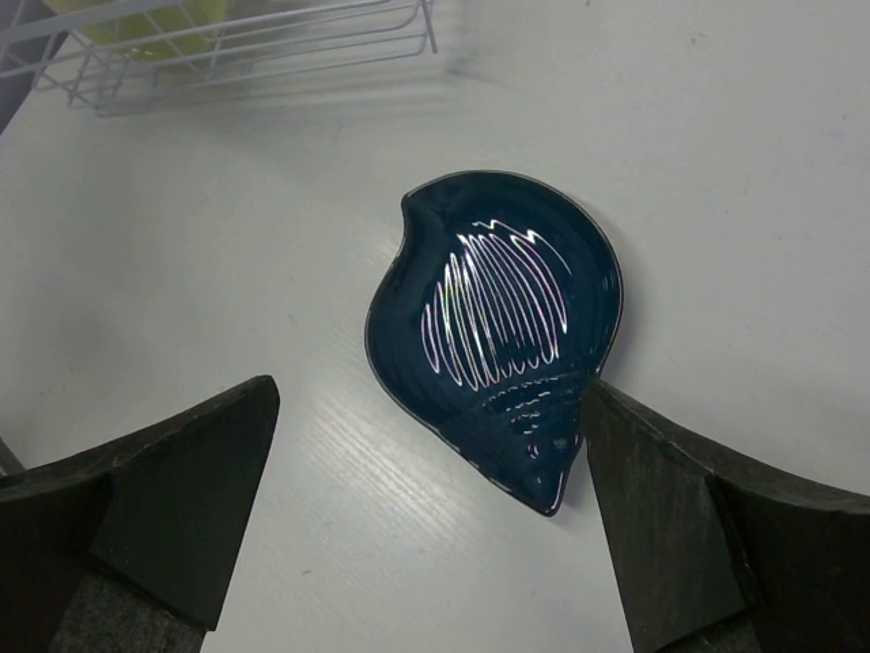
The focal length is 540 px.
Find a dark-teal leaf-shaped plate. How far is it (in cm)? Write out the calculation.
Location: (496, 309)
Edge pixels: (452, 448), (535, 181)
Span in pixels = √((535 − 452)² + (448 − 181)²) = 280 px
True span ≈ 17.0 cm
Depth = focal length × true span / span in pixels = 540 × 17.0 / 280 = 32.8 cm
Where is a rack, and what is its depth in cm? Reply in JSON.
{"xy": [267, 40], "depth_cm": 46.5}
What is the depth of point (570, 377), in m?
0.300
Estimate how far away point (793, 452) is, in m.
0.285
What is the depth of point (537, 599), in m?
0.308
